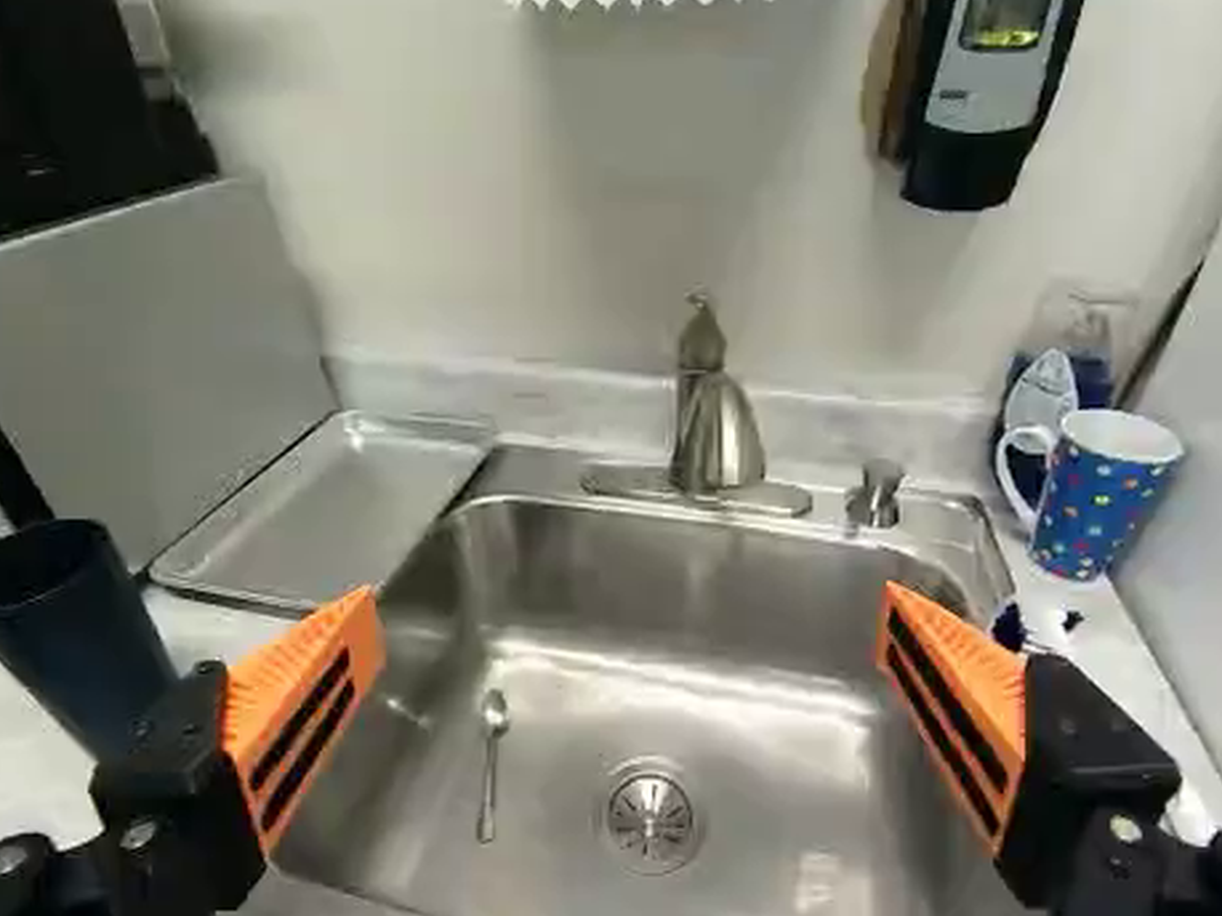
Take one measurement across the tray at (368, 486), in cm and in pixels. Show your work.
Actual span ~ 32.8 cm
Opposite edges: (229, 600), (452, 419)
Apparent span = sqrt((452 - 229)**2 + (600 - 419)**2) = 287 px
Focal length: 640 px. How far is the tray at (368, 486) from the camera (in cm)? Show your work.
Depth = focal length * actual span / apparent span = 640 * 32.8 / 287 = 73.1 cm
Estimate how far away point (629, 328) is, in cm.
75.4
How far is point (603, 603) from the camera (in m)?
0.761
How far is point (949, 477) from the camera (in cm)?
73.0
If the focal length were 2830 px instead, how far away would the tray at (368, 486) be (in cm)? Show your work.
Depth = focal length * actual span / apparent span = 2830 * 32.8 / 287 = 323.4 cm
